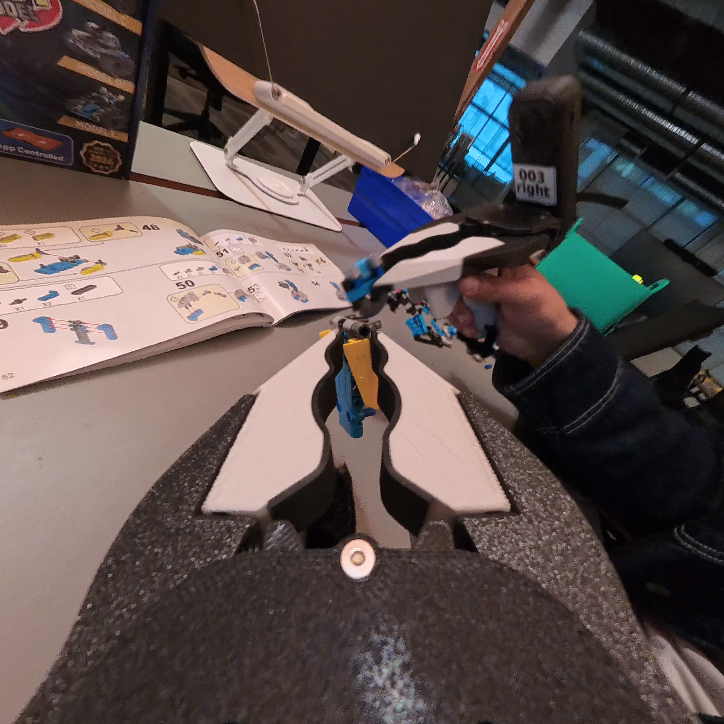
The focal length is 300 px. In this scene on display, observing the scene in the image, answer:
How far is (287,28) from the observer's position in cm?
31.9

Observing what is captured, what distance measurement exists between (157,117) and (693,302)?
7.998 feet

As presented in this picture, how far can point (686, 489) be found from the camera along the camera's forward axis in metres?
0.280

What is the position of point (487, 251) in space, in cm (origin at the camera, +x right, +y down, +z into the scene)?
(9.0, -8.0, 21.9)

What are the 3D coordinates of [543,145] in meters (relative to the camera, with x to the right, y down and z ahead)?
(0.129, -0.154, 0.216)

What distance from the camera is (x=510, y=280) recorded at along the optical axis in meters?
0.248

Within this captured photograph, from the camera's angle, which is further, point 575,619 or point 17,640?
point 17,640

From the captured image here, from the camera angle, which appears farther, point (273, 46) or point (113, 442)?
point (273, 46)

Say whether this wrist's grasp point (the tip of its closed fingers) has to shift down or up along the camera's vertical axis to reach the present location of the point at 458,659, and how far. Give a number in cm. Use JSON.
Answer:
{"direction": "down", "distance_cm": 5.5}

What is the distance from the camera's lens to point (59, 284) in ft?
0.624

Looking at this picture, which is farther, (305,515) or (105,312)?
(105,312)

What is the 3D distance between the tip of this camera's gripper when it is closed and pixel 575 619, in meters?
0.124

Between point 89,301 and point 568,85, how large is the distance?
1.086 ft

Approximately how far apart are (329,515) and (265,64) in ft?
1.443

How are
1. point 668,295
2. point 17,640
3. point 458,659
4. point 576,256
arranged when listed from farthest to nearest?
1. point 668,295
2. point 576,256
3. point 17,640
4. point 458,659

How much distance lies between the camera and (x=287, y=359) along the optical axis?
10.52 inches

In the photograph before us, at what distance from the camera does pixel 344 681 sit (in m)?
0.039

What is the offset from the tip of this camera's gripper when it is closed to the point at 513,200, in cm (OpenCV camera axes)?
(14.2, -13.6, 13.1)

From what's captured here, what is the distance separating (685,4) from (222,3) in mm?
4097

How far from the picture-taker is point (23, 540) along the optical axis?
4.76 inches

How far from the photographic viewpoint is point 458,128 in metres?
3.835

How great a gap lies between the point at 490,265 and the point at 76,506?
0.892 ft

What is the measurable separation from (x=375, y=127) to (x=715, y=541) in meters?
0.593

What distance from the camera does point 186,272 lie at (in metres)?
0.238

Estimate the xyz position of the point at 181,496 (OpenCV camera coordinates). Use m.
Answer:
(-0.039, 0.029, 0.065)

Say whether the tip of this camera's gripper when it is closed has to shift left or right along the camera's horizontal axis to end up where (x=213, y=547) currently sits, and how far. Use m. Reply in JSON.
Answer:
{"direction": "left", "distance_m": 0.028}

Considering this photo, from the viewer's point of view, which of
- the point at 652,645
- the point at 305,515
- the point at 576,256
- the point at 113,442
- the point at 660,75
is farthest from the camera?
the point at 660,75
